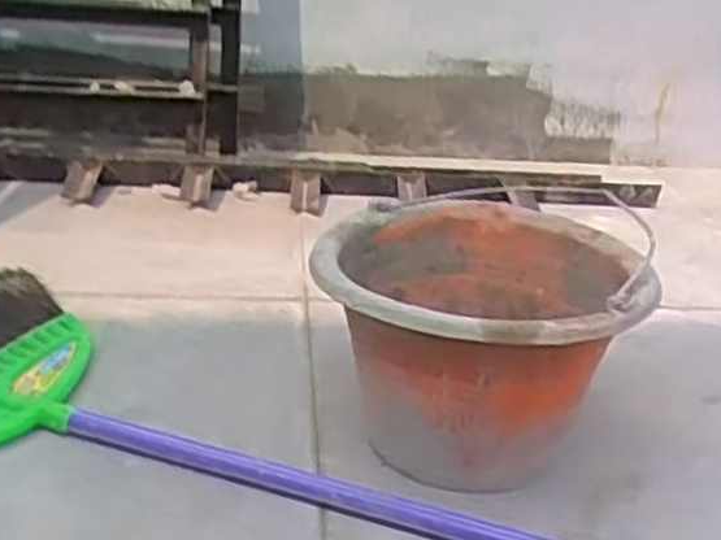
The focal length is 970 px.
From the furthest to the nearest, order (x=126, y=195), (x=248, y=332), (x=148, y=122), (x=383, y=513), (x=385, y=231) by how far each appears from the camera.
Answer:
(x=148, y=122), (x=126, y=195), (x=248, y=332), (x=385, y=231), (x=383, y=513)

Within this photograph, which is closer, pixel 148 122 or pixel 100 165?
pixel 100 165

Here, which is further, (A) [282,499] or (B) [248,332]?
(B) [248,332]

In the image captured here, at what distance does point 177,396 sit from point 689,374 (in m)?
0.474

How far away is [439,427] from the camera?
2.283ft

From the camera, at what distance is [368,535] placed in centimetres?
67.0

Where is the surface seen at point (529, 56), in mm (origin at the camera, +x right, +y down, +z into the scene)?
(267, -338, 1528)

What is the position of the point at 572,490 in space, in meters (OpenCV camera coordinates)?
(0.156, 0.163, 0.713)

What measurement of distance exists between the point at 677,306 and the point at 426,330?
538 mm

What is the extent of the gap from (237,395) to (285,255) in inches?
11.86

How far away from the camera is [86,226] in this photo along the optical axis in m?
1.167

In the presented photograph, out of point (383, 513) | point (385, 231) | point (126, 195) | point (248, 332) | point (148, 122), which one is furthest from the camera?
point (148, 122)

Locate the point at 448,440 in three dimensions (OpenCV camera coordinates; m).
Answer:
(0.064, 0.124, 0.703)

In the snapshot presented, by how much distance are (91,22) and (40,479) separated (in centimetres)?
82.3

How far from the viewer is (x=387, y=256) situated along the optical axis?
0.814m

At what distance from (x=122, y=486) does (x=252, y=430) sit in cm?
15.2

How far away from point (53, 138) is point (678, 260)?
0.920 meters

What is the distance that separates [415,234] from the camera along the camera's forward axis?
32.13 inches

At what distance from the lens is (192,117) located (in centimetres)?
137.3

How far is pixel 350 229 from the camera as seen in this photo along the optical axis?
77.1cm

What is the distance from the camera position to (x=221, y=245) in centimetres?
111.6

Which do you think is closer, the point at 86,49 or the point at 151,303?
the point at 151,303

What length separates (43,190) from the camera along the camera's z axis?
1.246m
